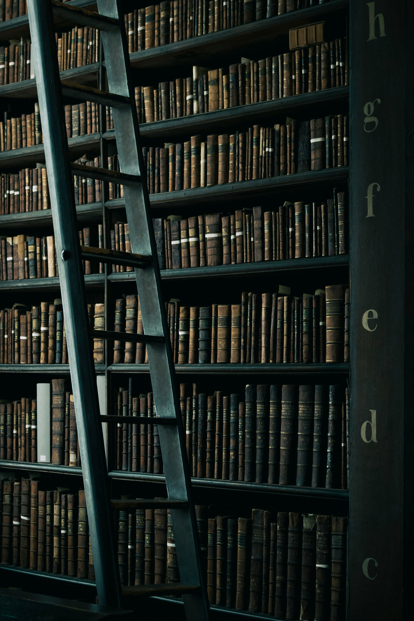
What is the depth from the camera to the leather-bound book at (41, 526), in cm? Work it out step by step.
Edges: (42, 490), (41, 571)
Actual size across the view ≈ 32.4 cm
Size in pixels = √((42 − 41)² + (571 − 490)²) = 81 px
Focal length ≈ 620 px
Distance = focal length × actual size / size in pixels = 620 × 32.4 / 81 = 248.0 cm
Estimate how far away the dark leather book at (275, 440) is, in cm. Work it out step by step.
Edges: (276, 385), (273, 483)
Actual size across the view ≈ 32.7 cm
Size in pixels = √((276 − 273)² + (483 − 385)²) = 98 px
Distance = focal length × actual size / size in pixels = 620 × 32.7 / 98 = 206.9 cm
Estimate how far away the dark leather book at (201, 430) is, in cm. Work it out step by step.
Edges: (203, 393), (200, 477)
Actual size across the view ≈ 29.5 cm
Size in pixels = √((203 − 200)² + (477 − 393)²) = 84 px
Distance = focal length × actual size / size in pixels = 620 × 29.5 / 84 = 217.7 cm
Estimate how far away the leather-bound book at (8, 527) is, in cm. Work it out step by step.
Edges: (8, 480), (6, 564)
Actual size across the view ≈ 34.8 cm
Size in pixels = √((8 − 6)² + (564 − 480)²) = 84 px
Distance = focal length × actual size / size in pixels = 620 × 34.8 / 84 = 256.9 cm
